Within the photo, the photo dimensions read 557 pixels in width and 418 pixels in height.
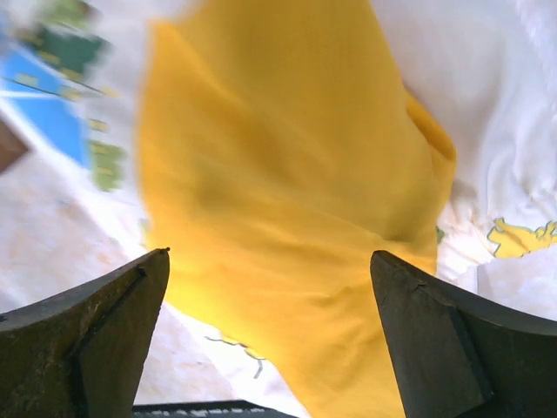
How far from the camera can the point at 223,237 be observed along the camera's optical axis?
0.561 feet

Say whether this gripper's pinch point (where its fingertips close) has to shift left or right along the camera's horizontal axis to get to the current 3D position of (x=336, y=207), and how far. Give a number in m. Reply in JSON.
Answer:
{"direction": "right", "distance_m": 0.026}

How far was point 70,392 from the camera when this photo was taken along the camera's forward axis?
0.258 ft

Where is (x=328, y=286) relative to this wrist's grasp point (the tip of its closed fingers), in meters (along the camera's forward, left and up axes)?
(0.035, -0.031, -0.020)

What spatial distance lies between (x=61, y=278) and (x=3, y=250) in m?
0.062

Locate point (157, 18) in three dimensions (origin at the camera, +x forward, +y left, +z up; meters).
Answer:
(0.119, 0.043, 0.068)

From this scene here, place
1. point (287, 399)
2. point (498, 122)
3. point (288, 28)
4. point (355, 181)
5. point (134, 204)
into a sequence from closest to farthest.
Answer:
point (288, 28) → point (355, 181) → point (498, 122) → point (134, 204) → point (287, 399)

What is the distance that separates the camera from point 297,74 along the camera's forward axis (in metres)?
0.102

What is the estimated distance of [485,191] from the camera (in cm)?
14.6

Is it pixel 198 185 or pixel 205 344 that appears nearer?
pixel 198 185

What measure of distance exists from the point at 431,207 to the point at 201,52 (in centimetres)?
10.1

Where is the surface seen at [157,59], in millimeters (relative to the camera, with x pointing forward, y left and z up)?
(129, 46, 58)

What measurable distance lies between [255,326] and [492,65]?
0.621 ft

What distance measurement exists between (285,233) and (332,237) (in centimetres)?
2.2

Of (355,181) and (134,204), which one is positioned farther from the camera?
(134,204)

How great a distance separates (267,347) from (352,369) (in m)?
0.060

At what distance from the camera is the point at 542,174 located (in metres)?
0.150

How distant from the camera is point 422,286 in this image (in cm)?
10.5

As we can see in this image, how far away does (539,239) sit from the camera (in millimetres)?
146

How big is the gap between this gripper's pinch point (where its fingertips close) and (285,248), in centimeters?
1.9

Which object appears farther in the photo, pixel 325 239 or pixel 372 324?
pixel 372 324

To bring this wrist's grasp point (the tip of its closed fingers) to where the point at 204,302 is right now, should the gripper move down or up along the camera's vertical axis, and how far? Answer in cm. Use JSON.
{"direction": "down", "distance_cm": 3.9}

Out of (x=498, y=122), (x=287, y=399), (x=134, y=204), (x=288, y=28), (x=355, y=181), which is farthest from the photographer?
(x=287, y=399)

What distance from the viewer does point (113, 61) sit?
13.6 centimetres

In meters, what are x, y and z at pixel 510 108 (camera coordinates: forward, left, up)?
(0.141, -0.097, 0.043)

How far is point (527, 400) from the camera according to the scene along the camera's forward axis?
62 millimetres

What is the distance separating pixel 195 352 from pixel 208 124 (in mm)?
268
